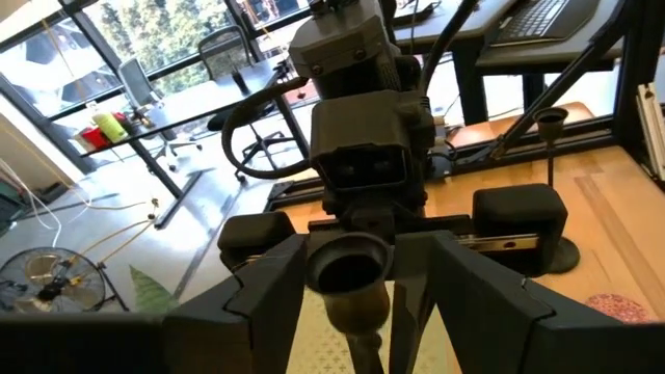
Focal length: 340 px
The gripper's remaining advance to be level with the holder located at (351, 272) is 8 millimeters.
